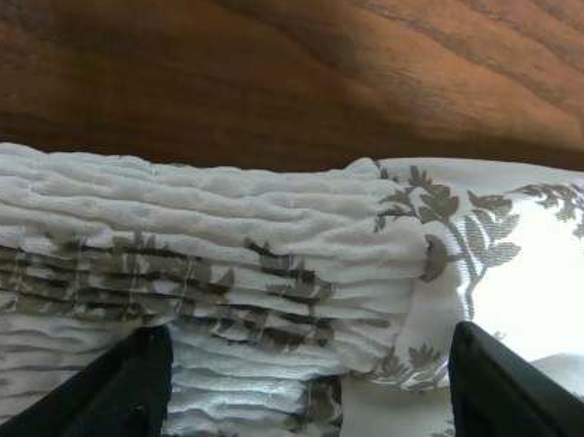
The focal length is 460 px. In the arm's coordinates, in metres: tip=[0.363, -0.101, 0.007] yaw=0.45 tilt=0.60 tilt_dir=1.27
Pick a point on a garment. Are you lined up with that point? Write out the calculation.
Garment: at (308, 275)
Spot straight below the gripper: (297, 346)
Offset right in the image ≈ 0.001 m
Offset up in the image ≈ 0.015 m
Image right, in the arm's axes = (cos(yaw), sin(yaw)) = (cos(0.45), sin(0.45)) = (0.900, 0.435)
Image up, in the arm's axes = (-sin(yaw), cos(yaw)) = (-0.435, 0.900)
Move = offset right × image right + offset up × image up = 0.001 × (0.900, 0.435) + 0.015 × (-0.435, 0.900) = (-0.006, 0.014) m
Goal = tip + move = (0.363, -0.101) + (-0.006, 0.014) = (0.357, -0.087) m
Length of the move = √((-0.006)² + 0.014²) = 0.015 m
Lined up (within 0.02 m)? 0.015 < 0.02, so yes
